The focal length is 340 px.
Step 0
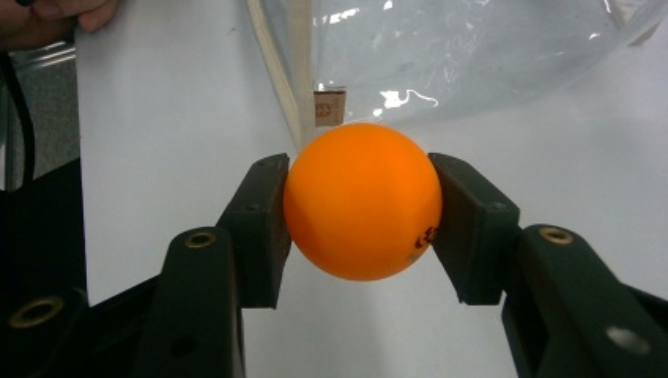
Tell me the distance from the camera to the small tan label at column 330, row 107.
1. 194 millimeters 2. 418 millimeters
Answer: 1.
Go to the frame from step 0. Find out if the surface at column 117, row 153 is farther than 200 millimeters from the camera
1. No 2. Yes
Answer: 2.
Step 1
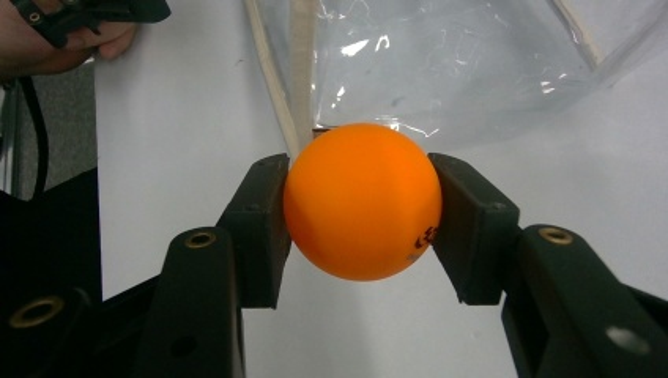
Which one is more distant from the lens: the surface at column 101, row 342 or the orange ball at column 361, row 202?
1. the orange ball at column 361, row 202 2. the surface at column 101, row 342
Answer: 1.
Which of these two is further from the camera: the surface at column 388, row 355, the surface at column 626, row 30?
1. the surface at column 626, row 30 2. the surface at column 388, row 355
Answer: 1.
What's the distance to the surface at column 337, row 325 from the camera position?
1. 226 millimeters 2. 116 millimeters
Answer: 1.
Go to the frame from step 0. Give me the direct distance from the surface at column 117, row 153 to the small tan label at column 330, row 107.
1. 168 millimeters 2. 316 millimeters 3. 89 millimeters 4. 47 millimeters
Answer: 1.
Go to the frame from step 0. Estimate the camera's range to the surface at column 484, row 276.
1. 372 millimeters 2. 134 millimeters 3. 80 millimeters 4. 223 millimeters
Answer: 3.
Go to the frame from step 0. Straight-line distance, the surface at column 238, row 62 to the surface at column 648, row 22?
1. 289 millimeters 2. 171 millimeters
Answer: 1.
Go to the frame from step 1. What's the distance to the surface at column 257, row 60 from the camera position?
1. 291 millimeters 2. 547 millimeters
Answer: 1.
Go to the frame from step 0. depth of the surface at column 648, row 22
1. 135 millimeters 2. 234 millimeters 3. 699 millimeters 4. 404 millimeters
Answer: 2.
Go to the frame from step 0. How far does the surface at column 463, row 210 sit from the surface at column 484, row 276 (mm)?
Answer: 16 millimeters.
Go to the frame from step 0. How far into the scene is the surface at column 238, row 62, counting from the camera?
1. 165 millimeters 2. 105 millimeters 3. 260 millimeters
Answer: 3.
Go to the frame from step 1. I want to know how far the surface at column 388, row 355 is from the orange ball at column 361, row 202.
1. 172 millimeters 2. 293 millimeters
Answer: 1.
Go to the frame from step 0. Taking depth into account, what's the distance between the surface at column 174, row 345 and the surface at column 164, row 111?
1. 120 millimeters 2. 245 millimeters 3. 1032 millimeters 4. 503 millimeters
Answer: 2.
